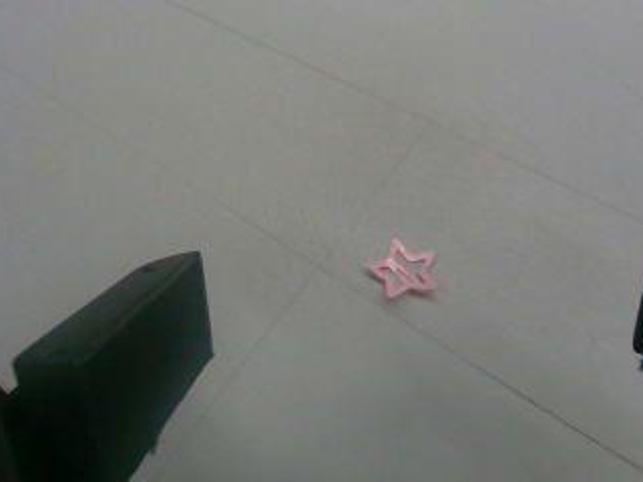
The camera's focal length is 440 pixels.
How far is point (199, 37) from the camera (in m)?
0.255
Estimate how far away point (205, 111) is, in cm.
22.9
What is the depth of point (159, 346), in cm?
7.3
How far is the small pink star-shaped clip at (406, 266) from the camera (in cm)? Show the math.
Real span ≈ 2.5 cm
Opposite edges: (370, 269), (430, 265)
Span in the image = sqrt((430 - 370)^2 + (269 - 265)^2) = 60 px
Distance from the camera = focal length * real span / span in the image = 440 * 2.5 / 60 = 18.3 cm
